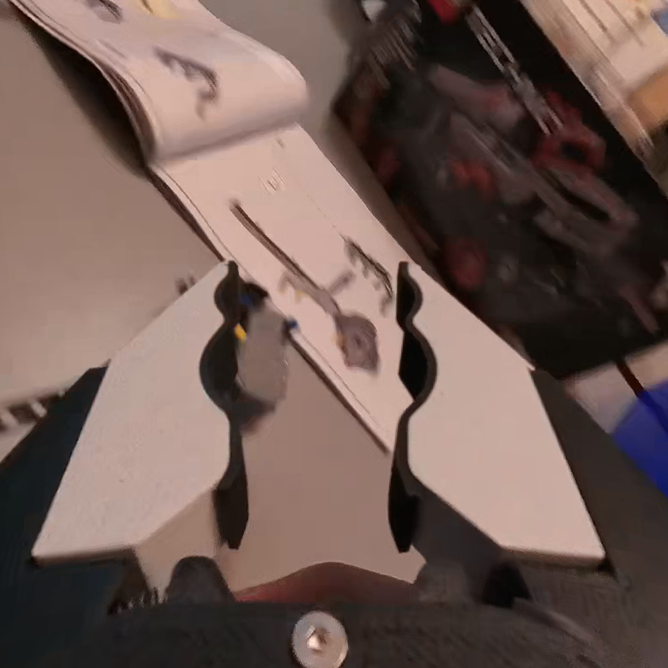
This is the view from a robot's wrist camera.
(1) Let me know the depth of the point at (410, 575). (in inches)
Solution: 9.4 inches
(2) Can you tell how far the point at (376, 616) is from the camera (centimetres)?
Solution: 5.4 centimetres
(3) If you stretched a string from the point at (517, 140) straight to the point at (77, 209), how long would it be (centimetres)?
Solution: 24.7 centimetres
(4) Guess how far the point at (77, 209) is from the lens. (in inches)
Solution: 8.6 inches
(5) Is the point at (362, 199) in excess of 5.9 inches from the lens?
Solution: yes
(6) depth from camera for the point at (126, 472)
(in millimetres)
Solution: 72 millimetres
